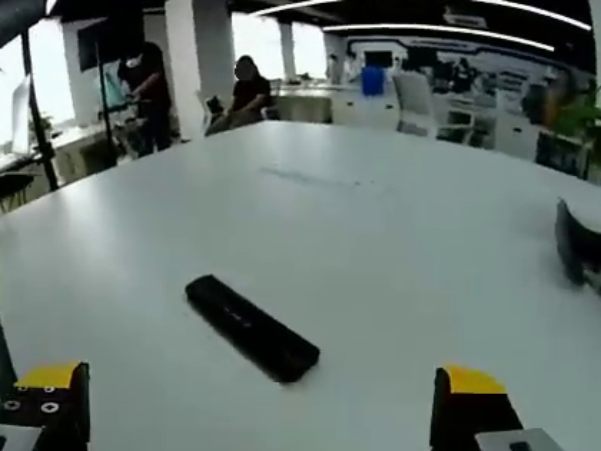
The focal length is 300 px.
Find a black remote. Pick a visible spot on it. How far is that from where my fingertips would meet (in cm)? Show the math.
Where the fingertips would meet: pixel (282, 343), depth ≈ 12.8 cm
Black remote: pixel (264, 341), depth ≈ 22.5 cm
Forward = object depth - fingertip depth = 22.5 - 12.8 = 9.7 cm
Right of the fingertips ≈ -0.6 cm
Down from the fingertips ≈ 4.0 cm
Total distance = √(forward² + right² + down²) = √(9.7² + (-0.6)² + 4.0²) = 10.5 cm
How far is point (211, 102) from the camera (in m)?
2.906
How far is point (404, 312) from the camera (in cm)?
25.0
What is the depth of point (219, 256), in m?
0.365
